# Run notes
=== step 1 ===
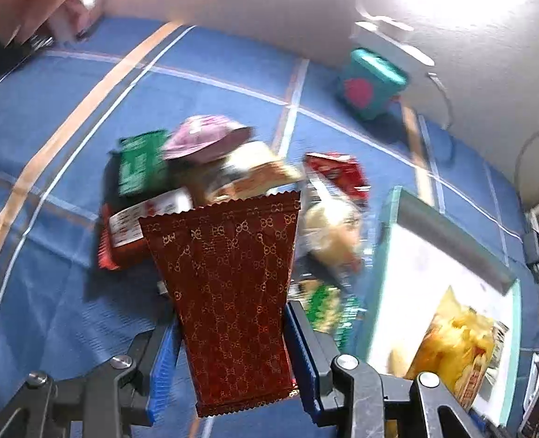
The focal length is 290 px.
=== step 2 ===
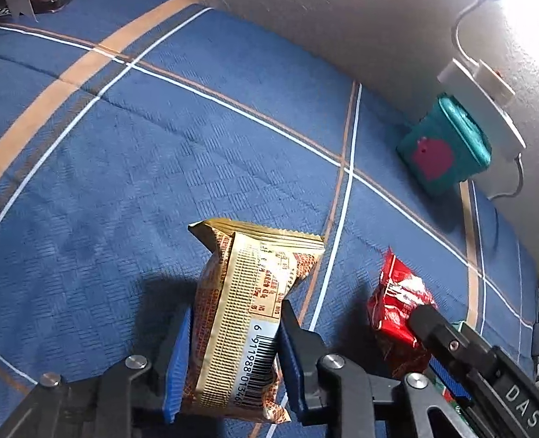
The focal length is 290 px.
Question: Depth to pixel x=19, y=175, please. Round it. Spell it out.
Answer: thirteen centimetres

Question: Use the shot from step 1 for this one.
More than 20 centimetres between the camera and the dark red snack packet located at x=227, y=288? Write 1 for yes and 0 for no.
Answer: 0

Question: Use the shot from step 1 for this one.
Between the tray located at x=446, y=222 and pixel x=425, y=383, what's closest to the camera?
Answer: pixel x=425, y=383

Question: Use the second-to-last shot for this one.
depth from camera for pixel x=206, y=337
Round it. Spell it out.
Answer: ten centimetres

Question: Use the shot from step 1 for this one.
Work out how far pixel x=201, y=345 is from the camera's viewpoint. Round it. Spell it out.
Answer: ten centimetres

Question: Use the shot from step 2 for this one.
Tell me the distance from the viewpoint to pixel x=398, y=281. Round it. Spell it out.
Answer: sixteen centimetres

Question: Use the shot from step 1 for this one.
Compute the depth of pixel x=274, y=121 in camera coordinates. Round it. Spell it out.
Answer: thirty-three centimetres

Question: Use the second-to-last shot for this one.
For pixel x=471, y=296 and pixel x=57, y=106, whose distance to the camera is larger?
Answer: pixel x=471, y=296

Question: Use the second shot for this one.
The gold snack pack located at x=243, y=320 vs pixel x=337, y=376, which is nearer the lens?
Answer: pixel x=337, y=376

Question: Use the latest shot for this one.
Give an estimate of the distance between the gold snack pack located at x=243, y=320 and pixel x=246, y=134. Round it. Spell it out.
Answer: fourteen centimetres

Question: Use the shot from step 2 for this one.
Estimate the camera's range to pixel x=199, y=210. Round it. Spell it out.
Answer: seventeen centimetres

